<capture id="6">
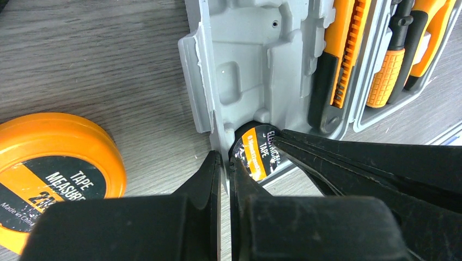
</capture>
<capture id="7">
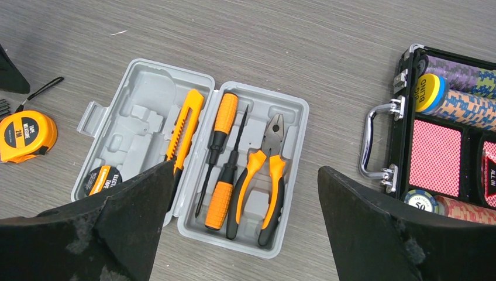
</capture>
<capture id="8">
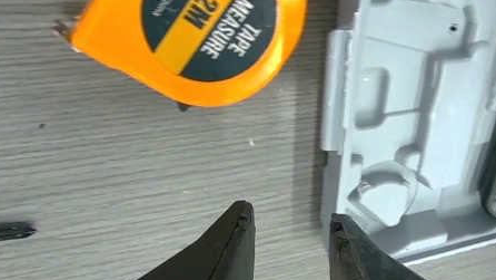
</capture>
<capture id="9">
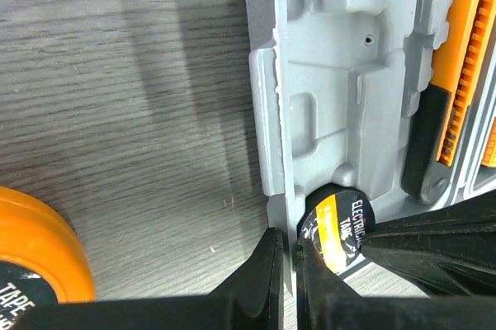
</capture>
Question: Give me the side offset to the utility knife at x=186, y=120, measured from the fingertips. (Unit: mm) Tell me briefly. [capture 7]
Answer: For the utility knife at x=186, y=120: 78 millimeters left.

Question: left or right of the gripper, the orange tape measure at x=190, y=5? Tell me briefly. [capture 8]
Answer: The orange tape measure at x=190, y=5? left.

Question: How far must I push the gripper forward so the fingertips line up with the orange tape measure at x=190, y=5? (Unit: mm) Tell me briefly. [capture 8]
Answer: Something like 40 millimeters.

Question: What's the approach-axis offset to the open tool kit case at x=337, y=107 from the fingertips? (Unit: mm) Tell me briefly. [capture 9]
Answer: 33 millimeters more.

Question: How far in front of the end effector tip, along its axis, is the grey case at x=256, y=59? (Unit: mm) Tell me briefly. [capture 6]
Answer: 35 millimeters more.

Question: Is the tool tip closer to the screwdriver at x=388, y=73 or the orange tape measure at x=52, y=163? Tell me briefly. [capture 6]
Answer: closer: the orange tape measure

